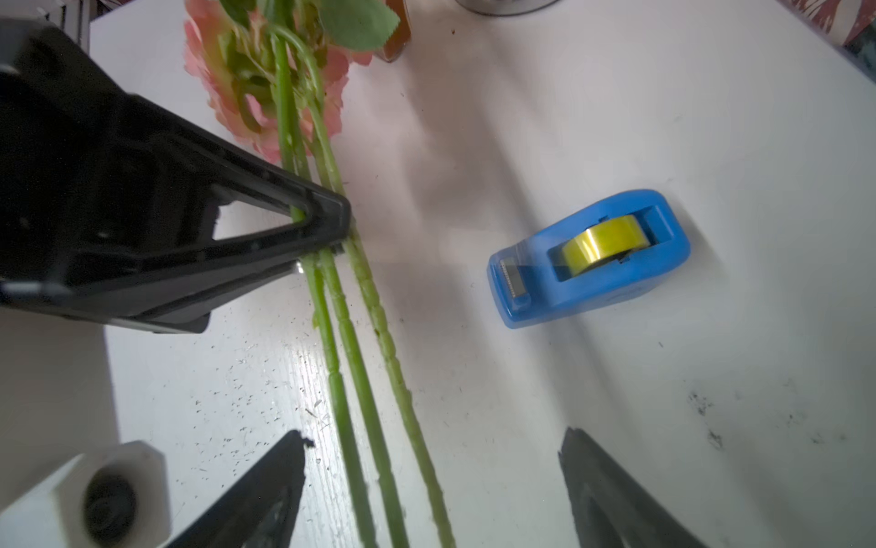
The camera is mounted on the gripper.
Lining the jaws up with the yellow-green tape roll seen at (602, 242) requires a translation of 0.096 metres right and 0.021 metres up.
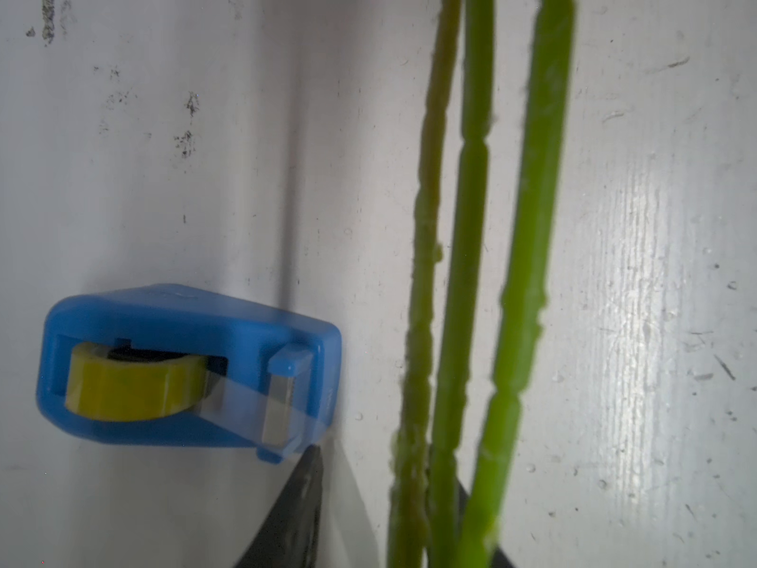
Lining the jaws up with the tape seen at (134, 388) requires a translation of 0.083 metres left and 0.005 metres up.
